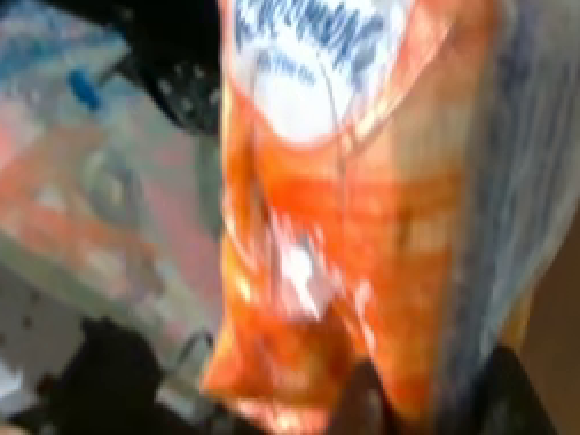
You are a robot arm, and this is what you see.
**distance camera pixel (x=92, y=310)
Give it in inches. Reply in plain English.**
Measured from the camera, pixel (x=92, y=310) is 51.0 inches away.

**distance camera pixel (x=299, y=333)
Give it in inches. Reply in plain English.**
Measured from the camera, pixel (x=299, y=333) is 3.6 inches away.

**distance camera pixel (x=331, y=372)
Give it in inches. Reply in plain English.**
Measured from the camera, pixel (x=331, y=372) is 3.6 inches away.

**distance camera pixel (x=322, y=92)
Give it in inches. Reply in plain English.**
Measured from the camera, pixel (x=322, y=92) is 3.3 inches away.

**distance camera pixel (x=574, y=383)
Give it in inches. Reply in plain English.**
Measured from the camera, pixel (x=574, y=383) is 15.5 inches away.

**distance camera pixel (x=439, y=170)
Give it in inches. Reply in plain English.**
Measured from the camera, pixel (x=439, y=170) is 3.0 inches away.

